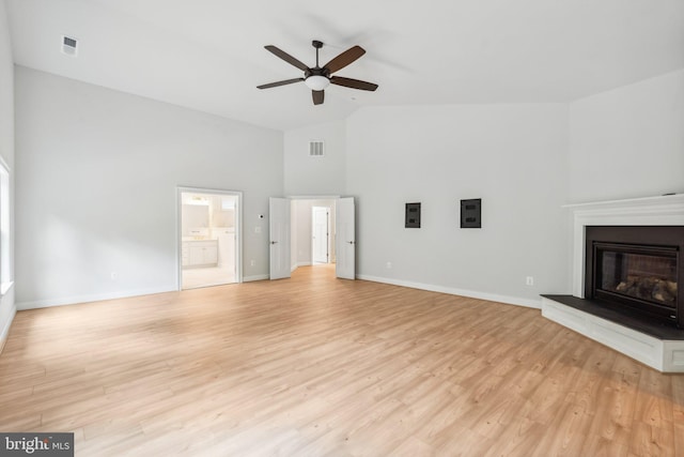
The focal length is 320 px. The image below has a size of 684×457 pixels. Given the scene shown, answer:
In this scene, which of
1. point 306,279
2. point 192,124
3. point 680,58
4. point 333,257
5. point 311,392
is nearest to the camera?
point 311,392

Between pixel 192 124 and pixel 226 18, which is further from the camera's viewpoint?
pixel 192 124

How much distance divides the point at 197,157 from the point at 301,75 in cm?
282

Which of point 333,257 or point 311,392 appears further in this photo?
point 333,257

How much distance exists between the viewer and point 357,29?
330 centimetres

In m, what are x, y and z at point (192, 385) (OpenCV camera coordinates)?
(-1.18, 1.24, 2.50)

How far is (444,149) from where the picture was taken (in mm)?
5805

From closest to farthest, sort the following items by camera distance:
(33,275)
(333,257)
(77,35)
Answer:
(77,35) → (33,275) → (333,257)

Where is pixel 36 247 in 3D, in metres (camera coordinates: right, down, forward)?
(-4.52, 0.29, 4.68)

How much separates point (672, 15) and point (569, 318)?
3199mm

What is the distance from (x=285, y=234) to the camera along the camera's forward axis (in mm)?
7711

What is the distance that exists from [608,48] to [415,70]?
79.9 inches

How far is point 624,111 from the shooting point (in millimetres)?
3947

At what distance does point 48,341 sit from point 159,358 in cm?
147

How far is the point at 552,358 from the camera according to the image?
3.07 metres

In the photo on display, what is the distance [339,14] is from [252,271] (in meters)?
5.57

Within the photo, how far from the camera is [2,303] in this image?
130 inches

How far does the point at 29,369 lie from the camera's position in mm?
2760

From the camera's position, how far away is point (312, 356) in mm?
3057

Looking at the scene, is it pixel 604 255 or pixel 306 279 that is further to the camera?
pixel 306 279

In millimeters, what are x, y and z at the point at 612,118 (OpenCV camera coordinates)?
(3488, -1417, 4062)

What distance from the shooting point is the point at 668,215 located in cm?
330

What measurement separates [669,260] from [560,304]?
1.17 metres
